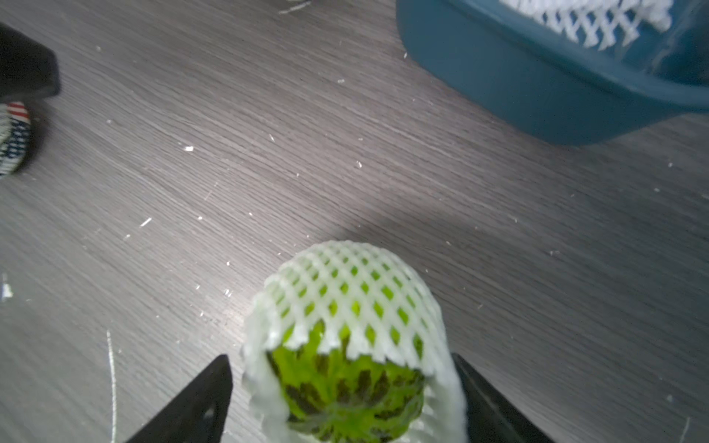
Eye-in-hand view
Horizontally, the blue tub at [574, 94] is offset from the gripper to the right.
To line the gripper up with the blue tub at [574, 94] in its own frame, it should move 8.1 centimeters right and 8.7 centimeters up.
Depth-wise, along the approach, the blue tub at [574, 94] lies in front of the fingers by 3.5 centimeters.
